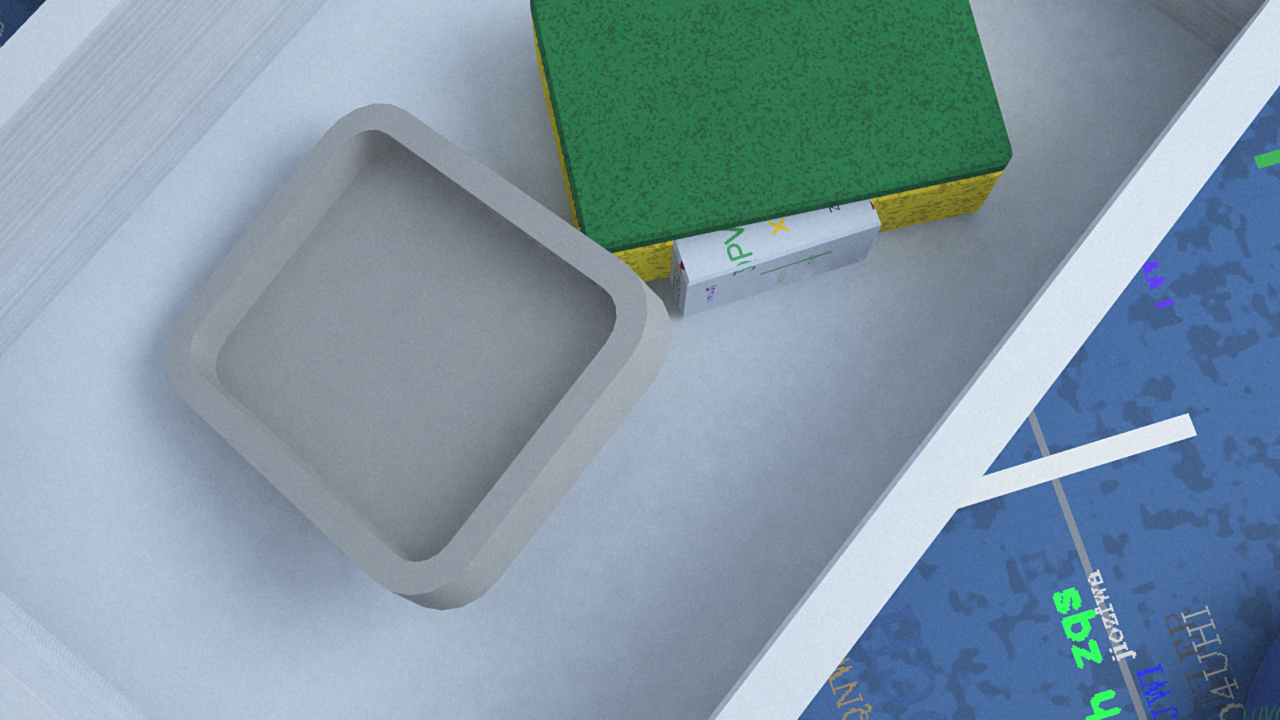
Question: Less than 180 mm between the lens and the tray at pixel (x=417, y=354)? Answer in JSON.
Answer: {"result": false}

Question: What's the z-distance of point (x=597, y=575) from the camera, in millimeters? Roughly is fine. Answer in JSON.
Answer: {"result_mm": 388}

Question: Camera-to-point (x=532, y=331) range, in millimeters? Roughly is fine. Answer in JSON.
Answer: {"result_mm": 361}

